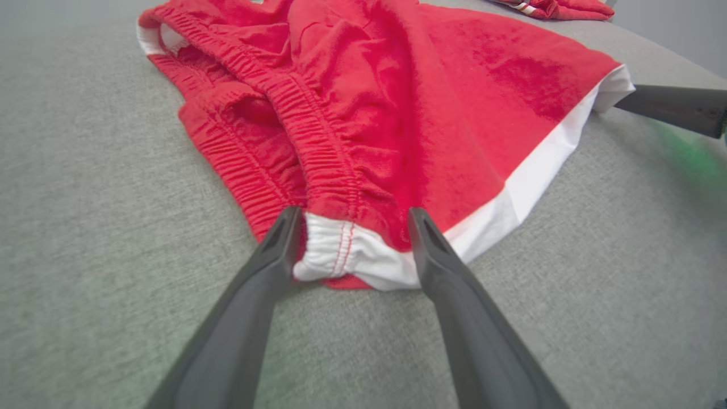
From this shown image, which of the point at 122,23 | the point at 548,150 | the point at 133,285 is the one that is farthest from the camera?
the point at 122,23

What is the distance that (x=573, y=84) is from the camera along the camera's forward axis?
0.172 m

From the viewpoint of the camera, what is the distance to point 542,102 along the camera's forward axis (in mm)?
177

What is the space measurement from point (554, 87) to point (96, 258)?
253 millimetres

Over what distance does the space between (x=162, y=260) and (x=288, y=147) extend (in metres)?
0.069

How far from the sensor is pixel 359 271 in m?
0.103

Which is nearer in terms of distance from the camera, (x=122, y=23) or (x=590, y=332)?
(x=590, y=332)

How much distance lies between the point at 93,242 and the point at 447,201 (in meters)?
0.141

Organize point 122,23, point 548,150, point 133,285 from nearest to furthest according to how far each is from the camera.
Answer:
1. point 133,285
2. point 548,150
3. point 122,23

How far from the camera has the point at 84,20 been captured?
226mm

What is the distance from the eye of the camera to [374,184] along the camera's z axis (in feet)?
0.373

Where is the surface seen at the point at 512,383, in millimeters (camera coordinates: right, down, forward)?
(29, 36, 52)

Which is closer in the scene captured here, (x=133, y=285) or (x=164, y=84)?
(x=133, y=285)

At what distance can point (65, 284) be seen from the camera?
0.094 meters

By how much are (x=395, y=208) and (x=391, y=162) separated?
2.2cm

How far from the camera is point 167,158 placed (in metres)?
0.131

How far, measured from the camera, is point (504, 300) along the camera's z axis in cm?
11.4

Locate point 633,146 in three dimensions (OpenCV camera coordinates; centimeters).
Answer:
(19.1, -3.5, 19.0)

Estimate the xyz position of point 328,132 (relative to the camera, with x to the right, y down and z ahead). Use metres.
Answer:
(-0.014, -0.027, 0.118)

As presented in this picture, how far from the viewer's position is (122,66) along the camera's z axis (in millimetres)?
176

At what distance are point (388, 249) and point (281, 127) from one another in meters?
0.083

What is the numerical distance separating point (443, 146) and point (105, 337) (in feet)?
0.476
